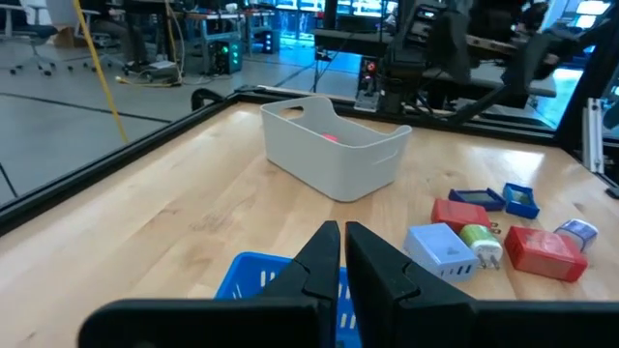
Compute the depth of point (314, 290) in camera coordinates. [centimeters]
6.1 centimeters
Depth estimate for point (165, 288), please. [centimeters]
27.4 centimeters
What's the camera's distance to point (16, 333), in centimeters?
22.8 centimeters
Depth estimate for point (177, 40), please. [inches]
182.5 inches
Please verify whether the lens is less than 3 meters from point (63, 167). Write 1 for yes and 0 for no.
1
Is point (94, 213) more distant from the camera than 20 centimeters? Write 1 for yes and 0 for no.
1
